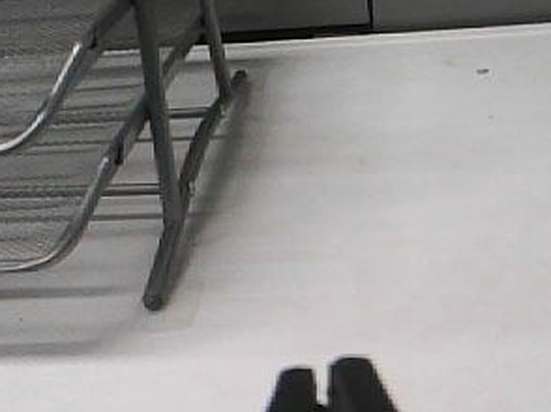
Q: From the camera, how far is pixel (227,221)?
A: 506 mm
Q: Between pixel (387,88) and pixel (227,221), what's the distance?
A: 186 mm
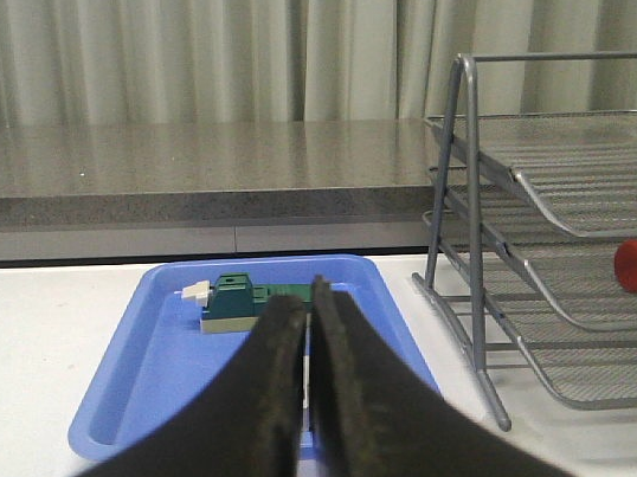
Q: From the camera, how far is the green block at (238,302)?
A: 571 mm
Q: Between pixel (239,333) and the green block at (238,302), what's the distance?
A: 32 mm
